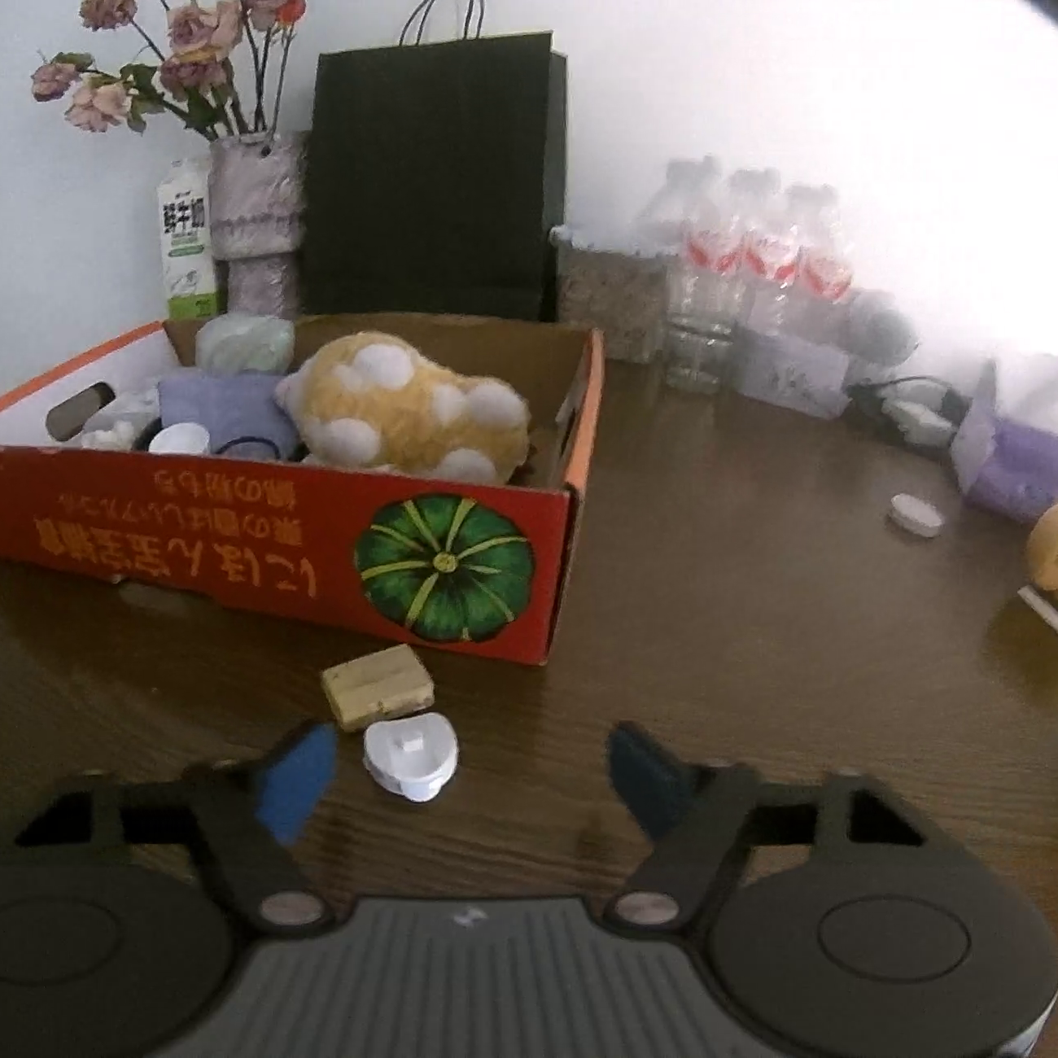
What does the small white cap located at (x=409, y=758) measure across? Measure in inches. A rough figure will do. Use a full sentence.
The width of the small white cap located at (x=409, y=758) is 1 in.
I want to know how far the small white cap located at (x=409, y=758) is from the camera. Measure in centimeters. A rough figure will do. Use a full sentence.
Relative to the camera, the small white cap located at (x=409, y=758) sits at a depth of 17 cm.
